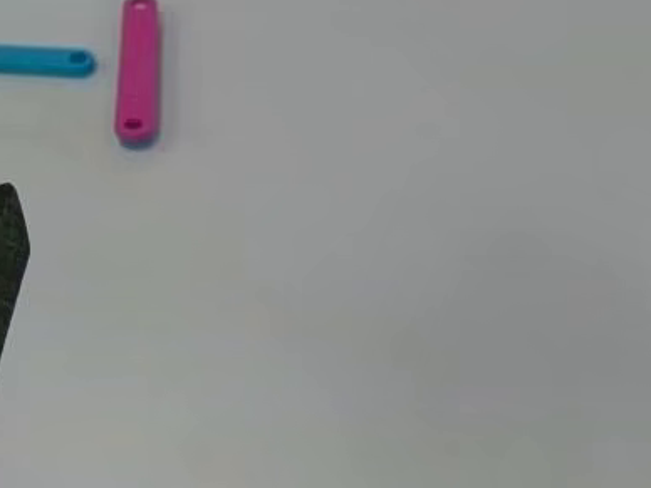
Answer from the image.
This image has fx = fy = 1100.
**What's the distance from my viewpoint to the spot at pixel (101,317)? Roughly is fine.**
approximately 47 cm

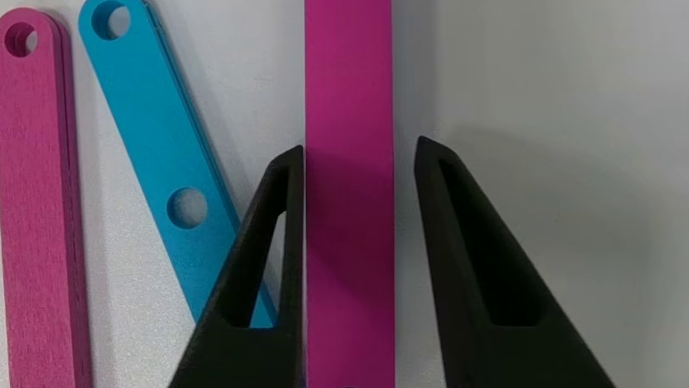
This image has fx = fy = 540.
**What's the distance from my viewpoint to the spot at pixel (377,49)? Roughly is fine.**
approximately 12 cm

